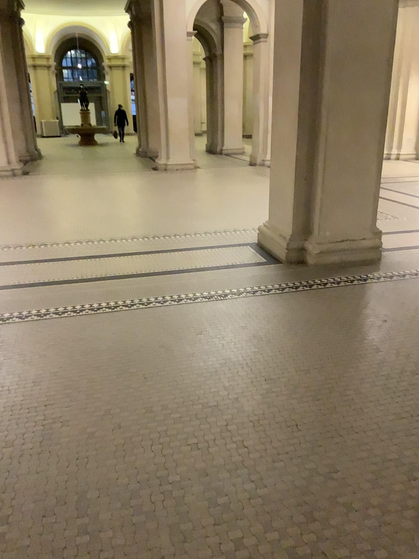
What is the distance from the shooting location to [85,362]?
2.68 m

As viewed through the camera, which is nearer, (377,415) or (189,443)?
(189,443)

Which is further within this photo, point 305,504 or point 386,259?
point 386,259

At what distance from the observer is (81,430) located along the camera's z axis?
6.90 feet

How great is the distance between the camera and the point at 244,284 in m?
3.88

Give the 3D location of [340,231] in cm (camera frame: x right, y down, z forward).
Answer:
(124, -39, 438)

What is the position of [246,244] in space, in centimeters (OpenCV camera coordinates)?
(40, -31, 494)

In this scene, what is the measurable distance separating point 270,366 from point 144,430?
2.75ft

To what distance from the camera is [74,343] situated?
115 inches

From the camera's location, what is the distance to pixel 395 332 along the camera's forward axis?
9.74 feet

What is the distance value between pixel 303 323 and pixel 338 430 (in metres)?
1.12

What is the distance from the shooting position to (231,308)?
341 cm

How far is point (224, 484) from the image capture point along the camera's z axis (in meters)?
1.78

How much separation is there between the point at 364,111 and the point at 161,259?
227 cm

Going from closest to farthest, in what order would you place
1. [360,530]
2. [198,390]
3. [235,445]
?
[360,530]
[235,445]
[198,390]

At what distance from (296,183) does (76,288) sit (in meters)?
2.20

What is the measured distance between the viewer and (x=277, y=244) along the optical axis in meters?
4.53

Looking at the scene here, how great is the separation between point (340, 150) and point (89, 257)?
2559 millimetres

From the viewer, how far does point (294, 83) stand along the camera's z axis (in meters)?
4.12

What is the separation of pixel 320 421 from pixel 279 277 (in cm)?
199

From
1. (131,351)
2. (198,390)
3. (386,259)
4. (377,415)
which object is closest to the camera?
(377,415)

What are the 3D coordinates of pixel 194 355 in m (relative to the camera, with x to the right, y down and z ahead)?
(-0.08, 0.49, 2.74)
